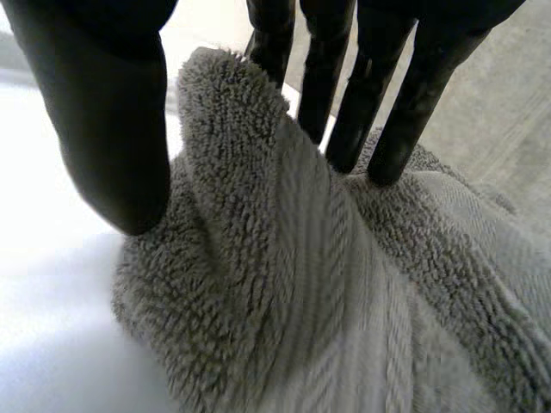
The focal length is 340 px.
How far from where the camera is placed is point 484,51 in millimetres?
470

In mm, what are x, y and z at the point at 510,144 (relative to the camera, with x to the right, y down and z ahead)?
(321, -79, 454)

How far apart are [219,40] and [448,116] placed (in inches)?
19.14

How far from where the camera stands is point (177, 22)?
64.4 centimetres

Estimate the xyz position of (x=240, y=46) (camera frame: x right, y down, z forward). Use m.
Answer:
(-0.072, -0.357, 0.765)

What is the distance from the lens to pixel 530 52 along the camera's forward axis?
436 mm

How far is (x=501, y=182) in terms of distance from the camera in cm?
46.1

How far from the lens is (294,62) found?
2.312ft

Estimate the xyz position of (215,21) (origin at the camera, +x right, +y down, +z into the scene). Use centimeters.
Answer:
(-11.7, -37.4, 69.4)

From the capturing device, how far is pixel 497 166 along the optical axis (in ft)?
1.53

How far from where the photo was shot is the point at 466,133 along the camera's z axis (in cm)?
49.0

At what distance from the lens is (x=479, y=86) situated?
47.6cm

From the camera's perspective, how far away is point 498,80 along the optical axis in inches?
18.09

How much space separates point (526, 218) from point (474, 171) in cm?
8.9
